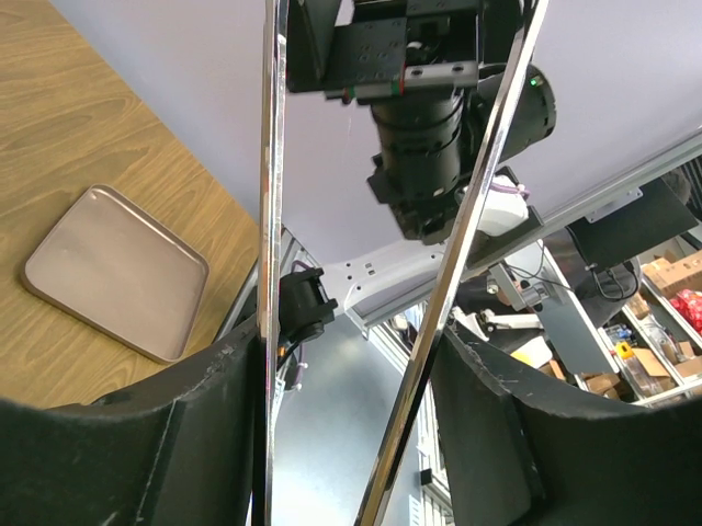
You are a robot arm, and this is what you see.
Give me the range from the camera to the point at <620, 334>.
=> 371.2cm from the camera.
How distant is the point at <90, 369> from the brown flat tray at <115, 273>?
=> I'd say 12.4cm.
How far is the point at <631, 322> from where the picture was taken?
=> I'd say 367.2cm.
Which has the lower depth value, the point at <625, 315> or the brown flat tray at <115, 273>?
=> Pretty sure it's the brown flat tray at <115, 273>.
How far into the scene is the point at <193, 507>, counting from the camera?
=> 7.6cm or so.
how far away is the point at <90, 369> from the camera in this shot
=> 42.2cm or so.
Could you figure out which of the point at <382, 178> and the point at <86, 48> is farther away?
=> It would be the point at <86, 48>.
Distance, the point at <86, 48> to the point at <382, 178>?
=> Around 61.7cm, point to point.
